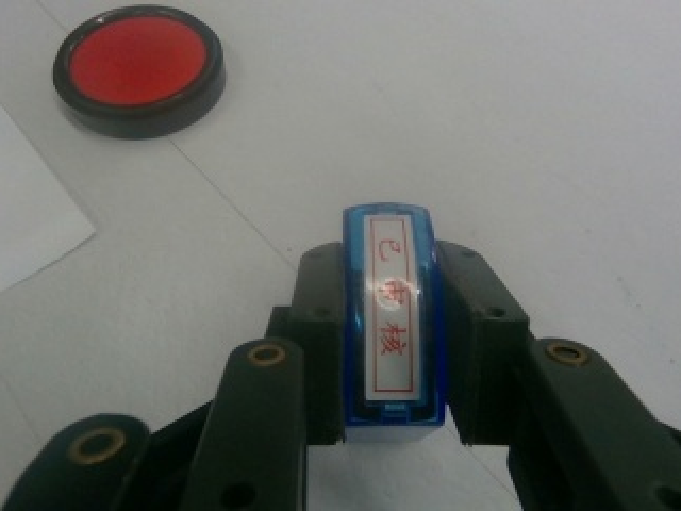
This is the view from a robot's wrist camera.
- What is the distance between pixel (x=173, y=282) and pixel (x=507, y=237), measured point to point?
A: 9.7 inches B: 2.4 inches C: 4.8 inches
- C
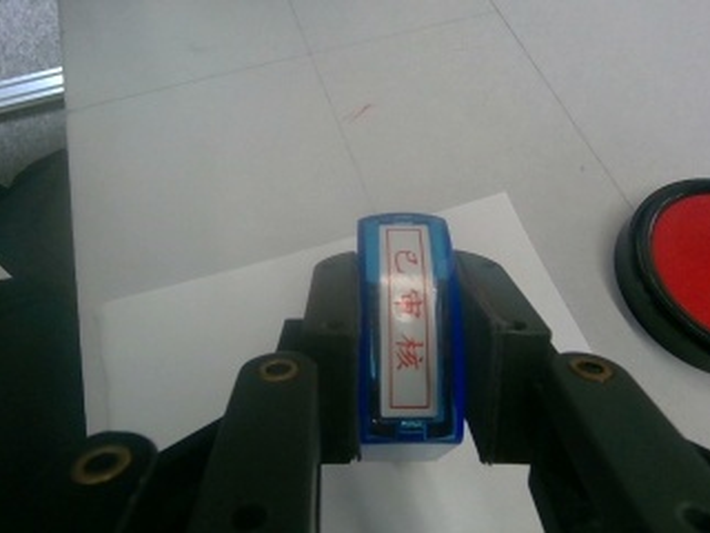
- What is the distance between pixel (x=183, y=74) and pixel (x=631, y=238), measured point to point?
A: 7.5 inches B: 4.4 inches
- A
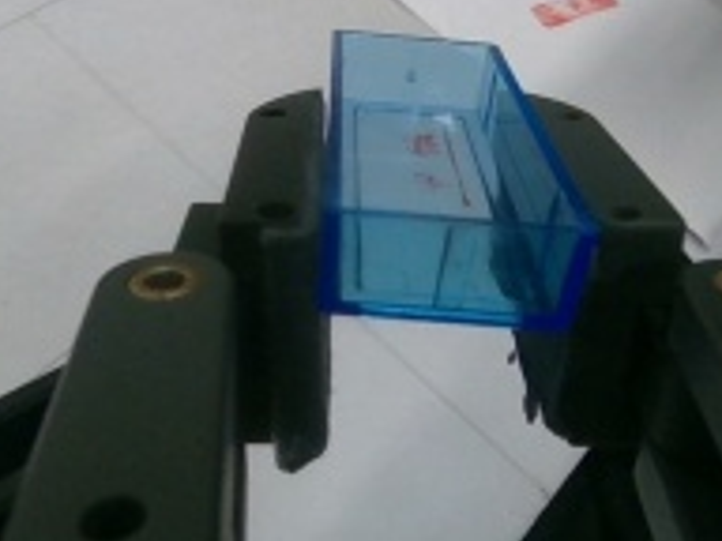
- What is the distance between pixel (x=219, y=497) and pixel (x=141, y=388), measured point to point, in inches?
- 0.5 inches
